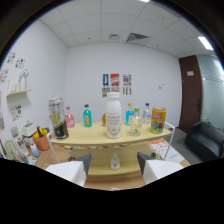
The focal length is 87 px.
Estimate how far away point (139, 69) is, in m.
1.956
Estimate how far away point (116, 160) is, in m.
0.311
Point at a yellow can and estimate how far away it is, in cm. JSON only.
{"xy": [158, 120], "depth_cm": 27.7}
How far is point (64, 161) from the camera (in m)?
0.524
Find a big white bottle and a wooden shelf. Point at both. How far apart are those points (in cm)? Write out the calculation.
Big white bottle: at (113, 118), depth ≈ 26.4 cm
Wooden shelf: at (95, 139), depth ≈ 28.2 cm
Gap across the image ≈ 9.4 cm
Depth gap = 28.2 - 26.4 = 1.8 cm
Distance = √(gap across the image² + depth gap²) = √(9.4² + 1.8²) = 9.6 cm
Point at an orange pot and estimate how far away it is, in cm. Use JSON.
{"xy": [41, 142], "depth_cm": 55.6}
